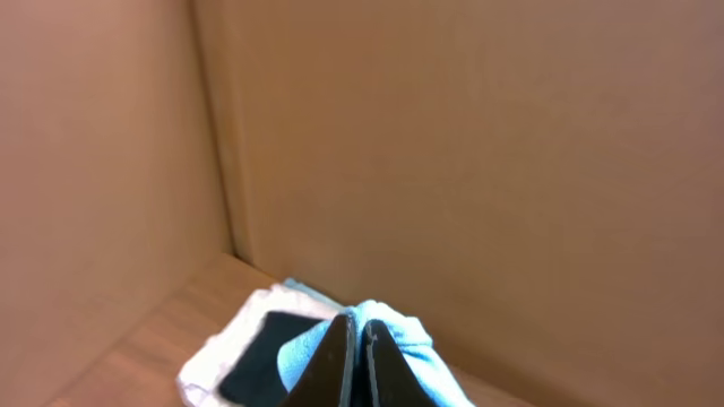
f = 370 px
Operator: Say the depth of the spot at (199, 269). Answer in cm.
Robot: 79.6 cm
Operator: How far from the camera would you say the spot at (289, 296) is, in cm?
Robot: 69.1 cm
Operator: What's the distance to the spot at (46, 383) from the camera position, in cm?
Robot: 55.2 cm
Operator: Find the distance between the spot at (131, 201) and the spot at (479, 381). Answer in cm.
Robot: 68.9 cm
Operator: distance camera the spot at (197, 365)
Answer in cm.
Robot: 56.3 cm
